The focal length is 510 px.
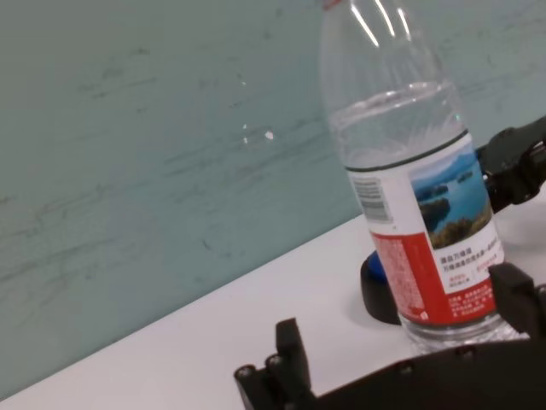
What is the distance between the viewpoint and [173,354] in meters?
0.43

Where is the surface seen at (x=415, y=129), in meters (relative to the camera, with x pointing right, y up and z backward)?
(0.061, 0.038, -0.232)

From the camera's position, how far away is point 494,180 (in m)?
0.33

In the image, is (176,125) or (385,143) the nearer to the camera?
(385,143)

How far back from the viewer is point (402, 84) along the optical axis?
0.23m

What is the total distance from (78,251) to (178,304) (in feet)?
0.36

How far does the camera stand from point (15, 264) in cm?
45.7

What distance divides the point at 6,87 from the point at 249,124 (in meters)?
0.22

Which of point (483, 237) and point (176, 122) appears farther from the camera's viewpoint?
point (176, 122)

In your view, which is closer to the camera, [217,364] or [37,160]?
[217,364]

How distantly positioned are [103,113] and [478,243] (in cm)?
35.2

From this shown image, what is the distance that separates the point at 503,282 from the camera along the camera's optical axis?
18.5 centimetres

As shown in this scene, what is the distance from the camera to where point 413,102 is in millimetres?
231

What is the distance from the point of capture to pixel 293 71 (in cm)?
53.0

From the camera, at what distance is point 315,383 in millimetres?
323

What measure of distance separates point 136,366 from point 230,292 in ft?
0.38

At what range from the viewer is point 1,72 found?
0.43 metres

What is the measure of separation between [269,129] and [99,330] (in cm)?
25.7

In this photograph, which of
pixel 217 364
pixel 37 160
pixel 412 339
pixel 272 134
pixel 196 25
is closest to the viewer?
pixel 412 339

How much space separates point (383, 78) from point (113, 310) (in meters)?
0.37

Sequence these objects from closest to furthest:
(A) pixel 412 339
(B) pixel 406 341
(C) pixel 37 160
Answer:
(A) pixel 412 339, (B) pixel 406 341, (C) pixel 37 160

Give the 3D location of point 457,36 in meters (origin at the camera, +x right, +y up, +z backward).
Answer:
(0.206, 0.206, -0.598)

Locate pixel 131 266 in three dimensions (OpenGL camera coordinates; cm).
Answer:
(-14.2, -5.0, -49.5)
